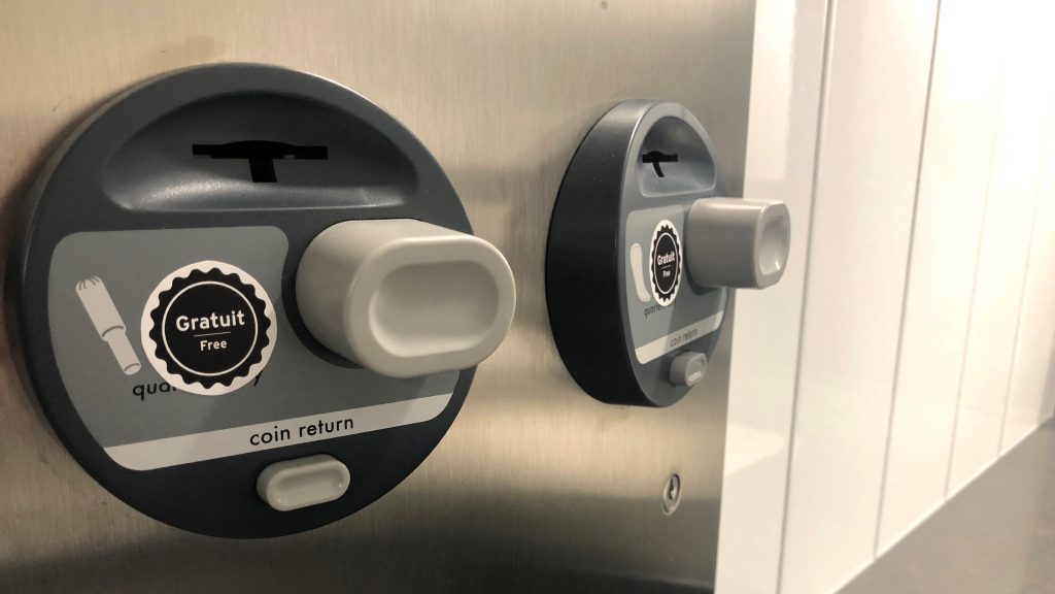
Prompt: please estimate depth for the dark gray circular faceplate located at (x=213, y=192)
In cm, please.
Response: 23.9 cm.

Prompt: What's the camera's distance to the oval plastic knob located at (x=404, y=295)? In cm, please.
Response: 23.6 cm.

Prompt: How much further away from here is the mounting base of dispenser located at (x=632, y=256) than the gray sticker panel located at (x=186, y=415)? In cm, please.
Response: 9.0 cm.

Prompt: If you measured straight from the gray sticker panel located at (x=186, y=415) to the white label strip located at (x=276, y=432) with a ruler, what would you get? In cm, please.
Response: 2.2 cm.

Prompt: distance from the dark gray circular faceplate located at (x=213, y=192) to the mounting base of dispenser located at (x=632, y=256)? In cm, please.
Response: 13.2 cm.

Prompt: Range to the coin-operated dispenser located at (x=249, y=301)? In cm, please.
Response: 24.1 cm.

